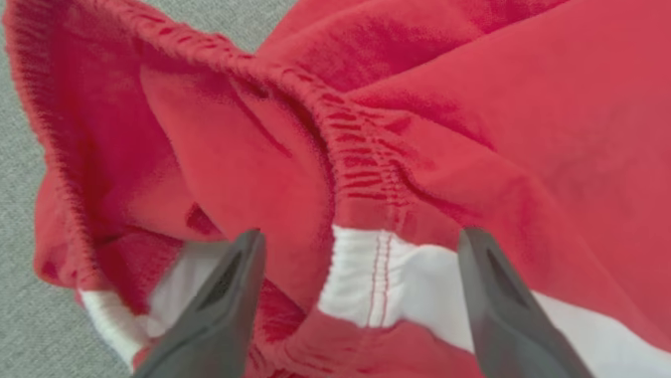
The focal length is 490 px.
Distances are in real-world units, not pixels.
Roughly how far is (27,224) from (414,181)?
13.7 cm

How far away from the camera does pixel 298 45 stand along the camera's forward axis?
0.468 feet

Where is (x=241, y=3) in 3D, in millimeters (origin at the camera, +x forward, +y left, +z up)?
(203, 38, 76)

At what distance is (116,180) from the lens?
0.450 feet

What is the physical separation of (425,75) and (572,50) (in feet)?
0.146

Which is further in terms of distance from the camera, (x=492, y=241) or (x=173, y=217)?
(x=173, y=217)

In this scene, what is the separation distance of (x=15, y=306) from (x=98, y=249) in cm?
4.9

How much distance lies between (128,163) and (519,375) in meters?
0.115

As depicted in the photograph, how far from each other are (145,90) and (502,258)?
3.97 inches

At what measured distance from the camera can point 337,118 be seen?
11.1 centimetres

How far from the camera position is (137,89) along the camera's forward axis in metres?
0.135

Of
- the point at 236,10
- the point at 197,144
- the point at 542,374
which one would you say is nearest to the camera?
the point at 542,374

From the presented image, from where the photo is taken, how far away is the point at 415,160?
11.5 cm

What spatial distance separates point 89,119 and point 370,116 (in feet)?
0.255

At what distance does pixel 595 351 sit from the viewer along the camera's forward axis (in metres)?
0.110

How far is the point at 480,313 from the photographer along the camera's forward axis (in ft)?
0.272

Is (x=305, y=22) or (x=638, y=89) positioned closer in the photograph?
(x=638, y=89)

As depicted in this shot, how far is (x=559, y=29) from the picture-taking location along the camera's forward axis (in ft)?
0.442

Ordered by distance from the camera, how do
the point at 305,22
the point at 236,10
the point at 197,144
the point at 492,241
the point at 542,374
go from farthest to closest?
the point at 236,10 > the point at 305,22 > the point at 197,144 > the point at 492,241 > the point at 542,374

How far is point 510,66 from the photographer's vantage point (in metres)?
0.131

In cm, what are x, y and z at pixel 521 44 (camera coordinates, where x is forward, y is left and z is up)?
(13.3, -5.2, 4.0)

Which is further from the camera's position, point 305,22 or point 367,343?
point 305,22

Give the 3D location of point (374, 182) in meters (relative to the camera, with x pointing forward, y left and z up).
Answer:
(0.106, -0.009, 0.001)
